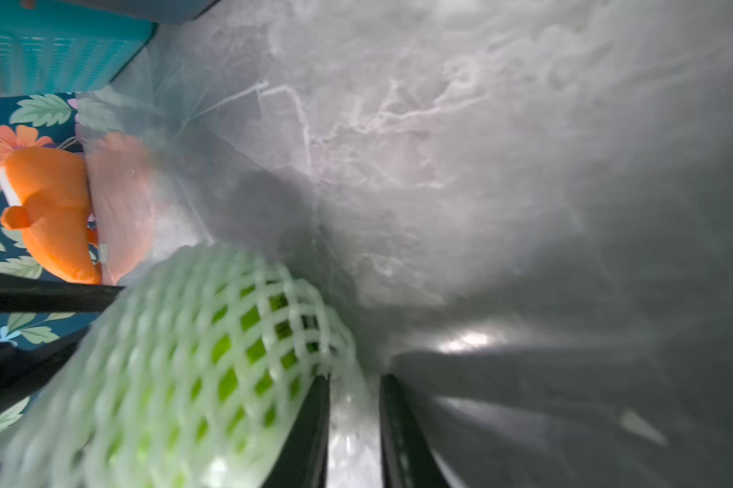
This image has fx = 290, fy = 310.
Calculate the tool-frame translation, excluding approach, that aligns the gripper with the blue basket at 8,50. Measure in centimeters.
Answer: 20.4 to the left; 9.6 up
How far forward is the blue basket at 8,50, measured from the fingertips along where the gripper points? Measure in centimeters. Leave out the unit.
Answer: 13.7
